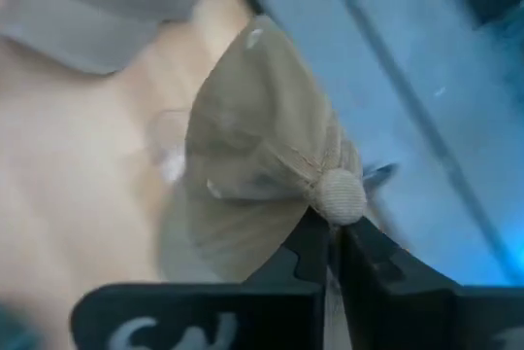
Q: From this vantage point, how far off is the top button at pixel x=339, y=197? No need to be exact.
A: 9 cm.
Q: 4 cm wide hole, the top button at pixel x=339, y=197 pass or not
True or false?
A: True.
